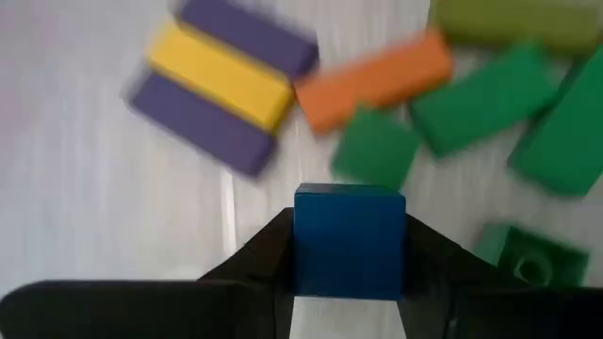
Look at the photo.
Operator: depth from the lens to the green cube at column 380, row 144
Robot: about 123 millimetres
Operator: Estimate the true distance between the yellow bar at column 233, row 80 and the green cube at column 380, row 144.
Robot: about 78 millimetres
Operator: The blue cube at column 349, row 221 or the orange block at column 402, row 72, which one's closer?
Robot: the blue cube
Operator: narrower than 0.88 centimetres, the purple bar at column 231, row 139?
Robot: no
